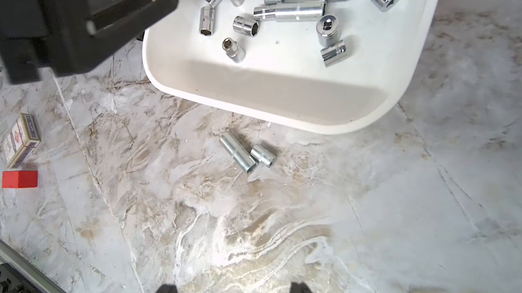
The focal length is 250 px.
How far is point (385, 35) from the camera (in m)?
0.22
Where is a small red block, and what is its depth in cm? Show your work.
Location: (19, 178)
Edges: (2, 179), (37, 179)
Size in pixels = 37 - 2 = 35 px
Physical size ≈ 6.1 cm
Depth = focal length · physical size / size in pixels = 250 · 6.1 / 35 = 43.6 cm
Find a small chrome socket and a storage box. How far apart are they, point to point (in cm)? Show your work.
Small chrome socket: pixel (233, 49), depth ≈ 26.3 cm
Storage box: pixel (21, 141), depth ≈ 45.3 cm
Gap across the image ≈ 39.5 cm
Depth gap = 45.3 - 26.3 = 19.0 cm
Straight-line distance = √(gap across the image² + depth gap²) = √(39.5² + 19.0²) = 43.8 cm
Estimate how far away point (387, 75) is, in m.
0.22
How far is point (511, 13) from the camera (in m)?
0.19
